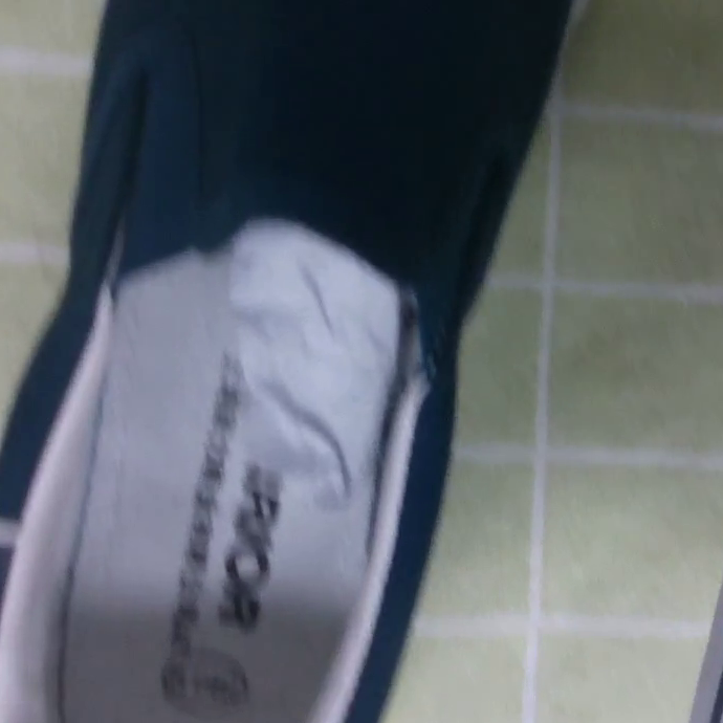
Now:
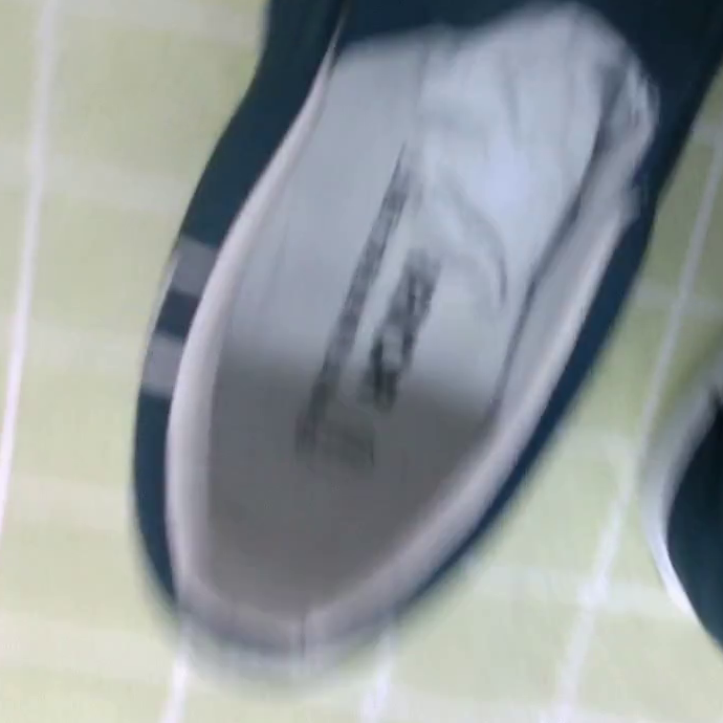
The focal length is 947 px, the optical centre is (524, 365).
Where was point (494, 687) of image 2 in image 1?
out of view
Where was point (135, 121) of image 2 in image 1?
out of view
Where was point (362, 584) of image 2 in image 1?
out of view
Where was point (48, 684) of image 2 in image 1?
out of view
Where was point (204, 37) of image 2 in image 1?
[32, 275]
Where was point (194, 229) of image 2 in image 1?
out of view
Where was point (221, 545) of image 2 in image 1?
out of view
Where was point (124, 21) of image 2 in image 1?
out of view
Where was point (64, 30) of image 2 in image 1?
out of view
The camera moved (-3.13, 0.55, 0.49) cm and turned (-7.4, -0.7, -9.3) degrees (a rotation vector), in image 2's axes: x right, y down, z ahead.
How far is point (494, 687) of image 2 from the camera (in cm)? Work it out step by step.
In image 1: out of view, so can't triangulate
Depth by eye ~ 24.6 cm
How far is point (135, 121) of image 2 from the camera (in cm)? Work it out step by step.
In image 1: out of view, so can't triangulate
Depth by eye ~ 20.2 cm
